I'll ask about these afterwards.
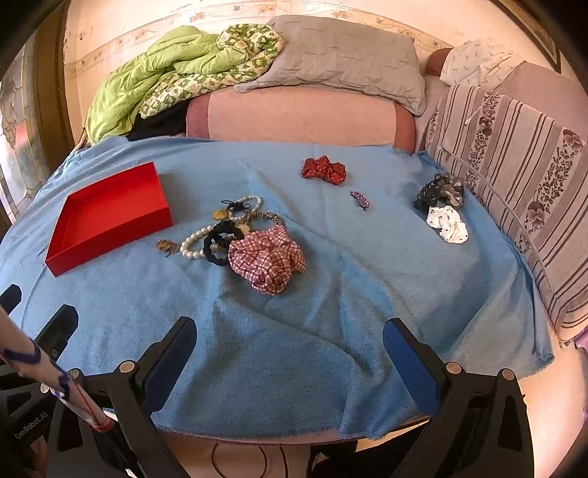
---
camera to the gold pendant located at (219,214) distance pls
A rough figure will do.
The gold pendant located at (219,214) sits about 34cm away.
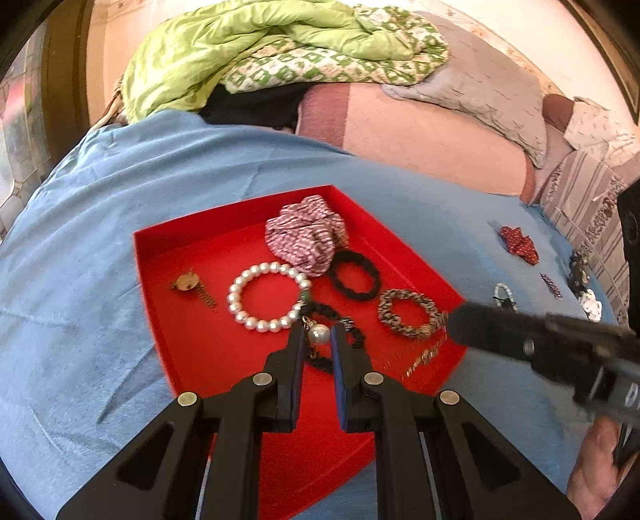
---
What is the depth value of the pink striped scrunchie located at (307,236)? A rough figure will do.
Roughly 21cm.
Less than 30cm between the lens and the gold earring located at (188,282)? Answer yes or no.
Yes
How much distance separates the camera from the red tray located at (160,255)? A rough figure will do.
Around 20cm.
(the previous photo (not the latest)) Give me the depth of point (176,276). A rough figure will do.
That's 24cm.
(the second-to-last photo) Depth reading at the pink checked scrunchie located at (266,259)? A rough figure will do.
22cm.
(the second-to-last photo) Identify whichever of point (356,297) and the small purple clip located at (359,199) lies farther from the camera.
Looks like the small purple clip located at (359,199).
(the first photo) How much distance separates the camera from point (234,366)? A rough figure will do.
Approximately 18cm.
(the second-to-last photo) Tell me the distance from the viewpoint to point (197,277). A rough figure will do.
25cm.
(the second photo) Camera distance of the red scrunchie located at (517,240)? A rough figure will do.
I'd say 35cm.
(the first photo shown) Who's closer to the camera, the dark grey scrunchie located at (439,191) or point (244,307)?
Point (244,307).
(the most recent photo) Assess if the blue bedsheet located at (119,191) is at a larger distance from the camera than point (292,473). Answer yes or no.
Yes
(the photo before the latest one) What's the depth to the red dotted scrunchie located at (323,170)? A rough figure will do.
I'd estimate 42cm.
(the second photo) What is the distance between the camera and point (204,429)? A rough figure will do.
Looks like 6cm.
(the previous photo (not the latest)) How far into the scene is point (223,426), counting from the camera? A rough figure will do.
Maybe 14cm.
